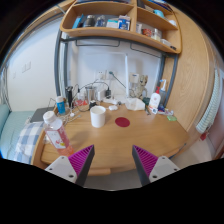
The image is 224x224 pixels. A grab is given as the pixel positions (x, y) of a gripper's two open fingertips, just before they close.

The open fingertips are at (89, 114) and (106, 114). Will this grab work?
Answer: Yes

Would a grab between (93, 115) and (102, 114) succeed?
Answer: No

